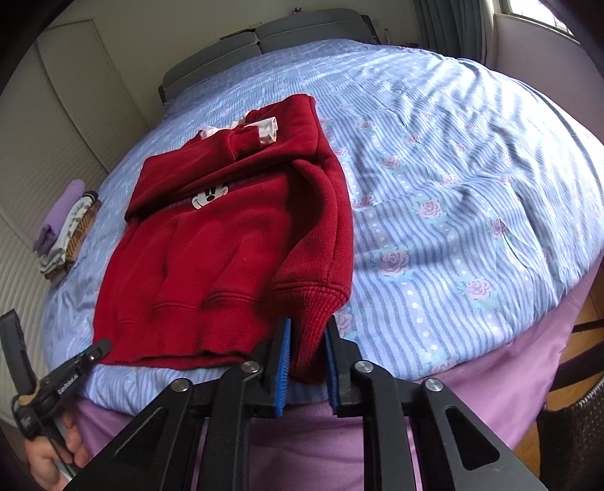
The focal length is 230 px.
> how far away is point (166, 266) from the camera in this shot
Approximately 22.6 cm
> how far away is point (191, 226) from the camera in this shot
Approximately 24.6 cm
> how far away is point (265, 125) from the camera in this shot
Approximately 28.0 cm
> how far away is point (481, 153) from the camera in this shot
Approximately 20.1 cm
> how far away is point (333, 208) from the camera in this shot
Approximately 15.9 cm
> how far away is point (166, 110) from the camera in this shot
Approximately 133.8 cm
